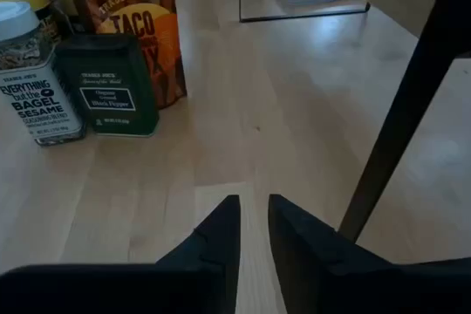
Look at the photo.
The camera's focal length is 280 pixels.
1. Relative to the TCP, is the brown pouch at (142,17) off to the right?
No
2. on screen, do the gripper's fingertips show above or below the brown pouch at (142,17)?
Below
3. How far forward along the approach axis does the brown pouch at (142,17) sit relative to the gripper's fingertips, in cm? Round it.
17 cm
